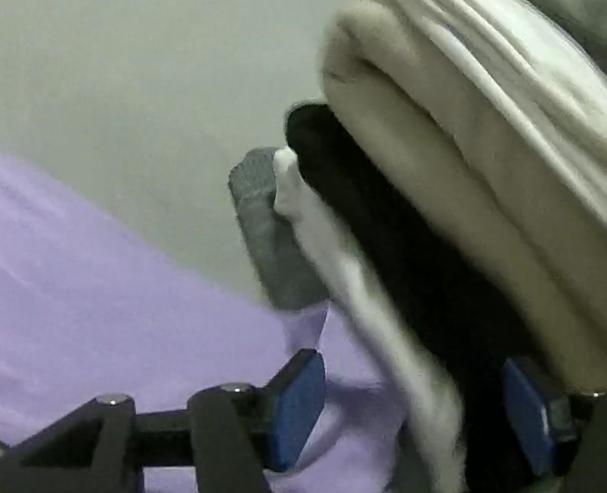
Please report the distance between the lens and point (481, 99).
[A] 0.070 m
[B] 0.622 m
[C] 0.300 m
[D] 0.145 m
D
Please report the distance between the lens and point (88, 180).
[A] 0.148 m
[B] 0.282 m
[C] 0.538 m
B
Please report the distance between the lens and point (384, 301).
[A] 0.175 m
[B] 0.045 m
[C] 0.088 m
A
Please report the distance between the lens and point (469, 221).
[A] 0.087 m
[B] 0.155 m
B
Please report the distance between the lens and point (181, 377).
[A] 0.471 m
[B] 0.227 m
B
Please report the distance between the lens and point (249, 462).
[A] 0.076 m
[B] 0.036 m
A
